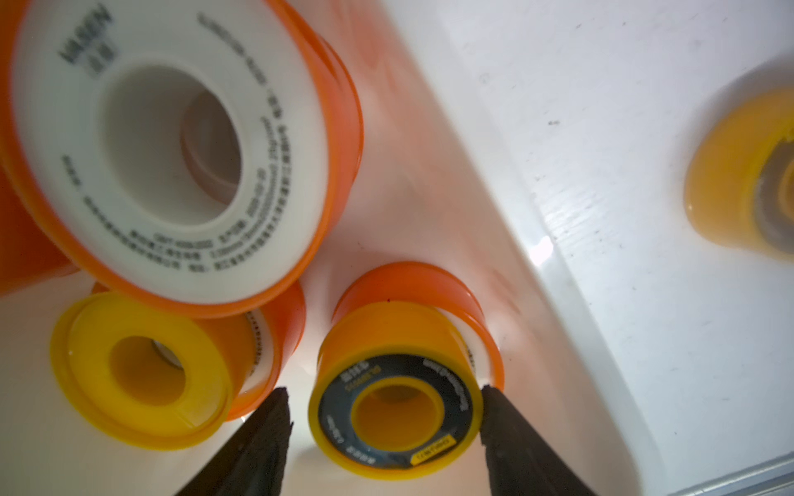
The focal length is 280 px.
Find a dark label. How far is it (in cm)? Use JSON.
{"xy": [396, 411], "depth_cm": 9.5}
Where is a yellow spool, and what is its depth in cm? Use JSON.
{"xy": [137, 374], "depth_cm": 9.6}
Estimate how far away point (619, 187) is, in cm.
10.8
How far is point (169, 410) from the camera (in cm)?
9.4
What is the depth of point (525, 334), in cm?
12.1
